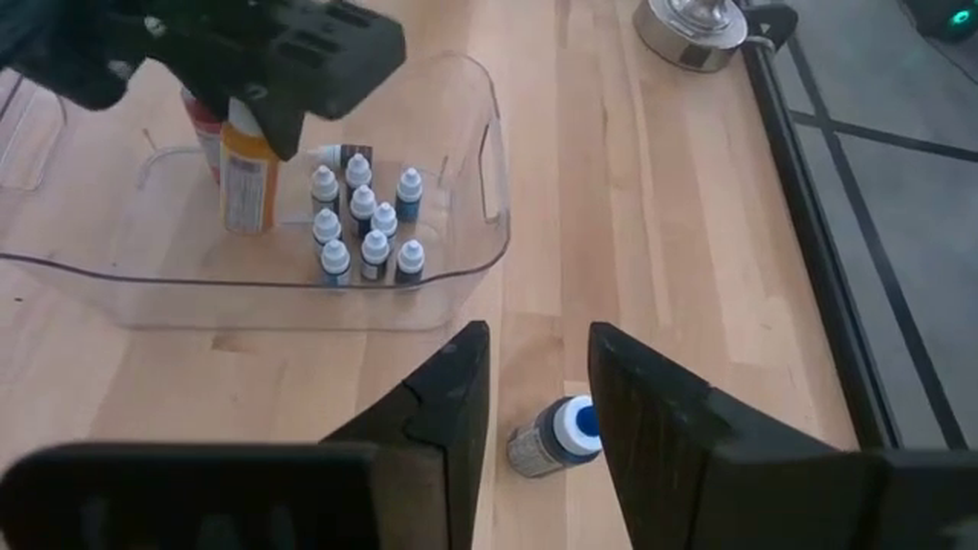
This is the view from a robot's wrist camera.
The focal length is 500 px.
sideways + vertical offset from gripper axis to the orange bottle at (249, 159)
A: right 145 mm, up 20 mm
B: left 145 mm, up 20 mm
B
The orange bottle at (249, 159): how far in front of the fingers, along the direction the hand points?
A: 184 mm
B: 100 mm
A
